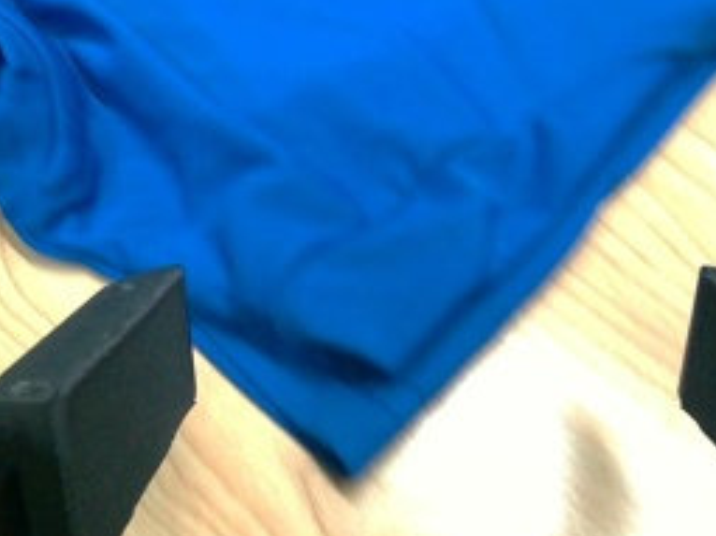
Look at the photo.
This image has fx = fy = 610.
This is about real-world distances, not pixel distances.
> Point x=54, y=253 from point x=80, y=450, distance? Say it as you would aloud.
nine centimetres
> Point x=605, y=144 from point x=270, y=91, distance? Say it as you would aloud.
nine centimetres
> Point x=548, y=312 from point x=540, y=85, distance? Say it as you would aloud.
six centimetres
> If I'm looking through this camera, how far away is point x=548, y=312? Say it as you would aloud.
thirteen centimetres
